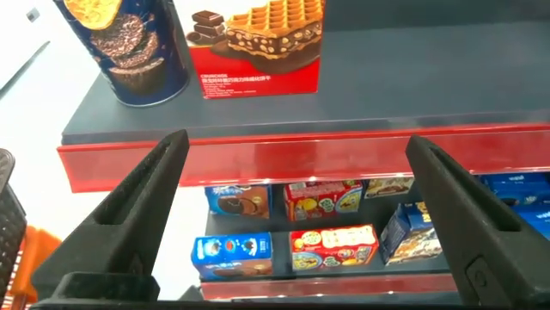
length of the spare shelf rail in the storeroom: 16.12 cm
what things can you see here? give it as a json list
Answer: ["dark blue can", "red box with a waffle picture", "small blue boxes", "small red boxes", "shelves with red edges", "black gripper fingers"]
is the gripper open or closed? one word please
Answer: open
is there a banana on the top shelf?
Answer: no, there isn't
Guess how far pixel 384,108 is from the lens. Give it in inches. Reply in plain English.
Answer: Looking through the camera, pixel 384,108 is about 8.6 inches away.
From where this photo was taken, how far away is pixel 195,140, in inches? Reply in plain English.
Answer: The range from the camera to pixel 195,140 is 8.0 inches.
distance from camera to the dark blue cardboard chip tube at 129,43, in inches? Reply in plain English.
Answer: Relative to the camera, the dark blue cardboard chip tube at 129,43 sits at a depth of 7.4 inches.
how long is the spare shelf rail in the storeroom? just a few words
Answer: 16.12 cm
